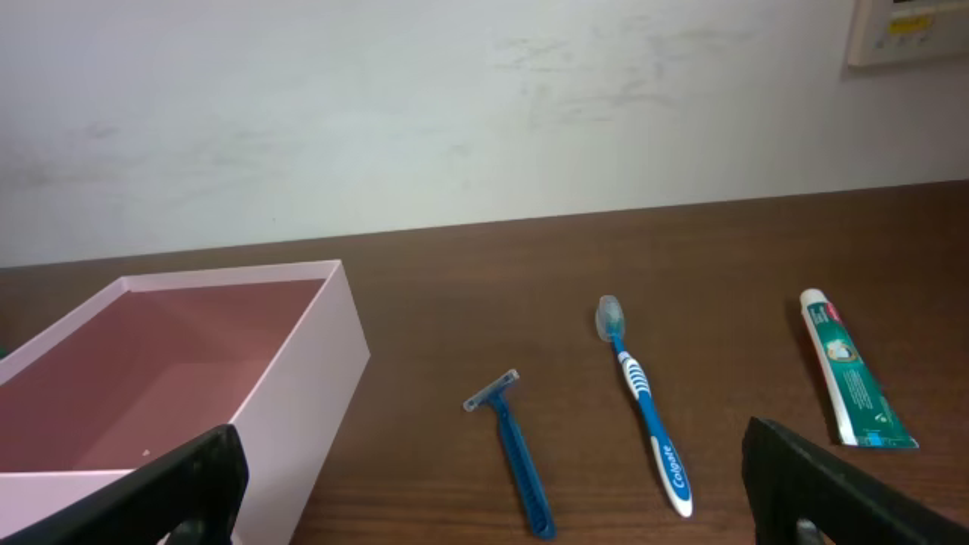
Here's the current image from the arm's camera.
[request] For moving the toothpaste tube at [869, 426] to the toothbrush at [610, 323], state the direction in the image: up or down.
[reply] up
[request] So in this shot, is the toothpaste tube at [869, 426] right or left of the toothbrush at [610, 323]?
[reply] right
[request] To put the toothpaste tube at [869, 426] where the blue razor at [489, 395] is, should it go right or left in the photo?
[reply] left
